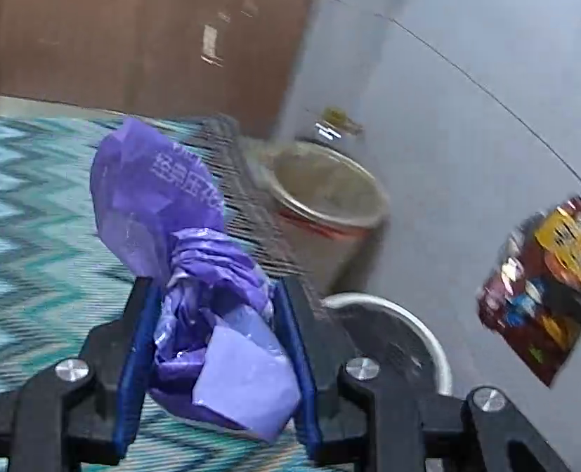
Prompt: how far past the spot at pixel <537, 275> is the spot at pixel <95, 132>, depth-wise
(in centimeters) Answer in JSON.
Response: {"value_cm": 18.9}

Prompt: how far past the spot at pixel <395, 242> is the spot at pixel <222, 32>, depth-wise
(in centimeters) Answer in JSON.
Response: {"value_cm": 20.5}

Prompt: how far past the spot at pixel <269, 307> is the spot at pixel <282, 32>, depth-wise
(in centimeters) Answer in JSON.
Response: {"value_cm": 97.6}

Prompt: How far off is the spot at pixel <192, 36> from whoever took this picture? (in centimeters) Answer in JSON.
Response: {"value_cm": 105.2}

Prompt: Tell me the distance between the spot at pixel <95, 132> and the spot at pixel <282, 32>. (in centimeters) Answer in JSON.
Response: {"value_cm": 82.5}

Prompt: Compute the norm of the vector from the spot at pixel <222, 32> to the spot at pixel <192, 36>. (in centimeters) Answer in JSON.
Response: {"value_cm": 8.4}

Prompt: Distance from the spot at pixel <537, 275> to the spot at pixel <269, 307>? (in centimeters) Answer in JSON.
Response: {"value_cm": 19.9}

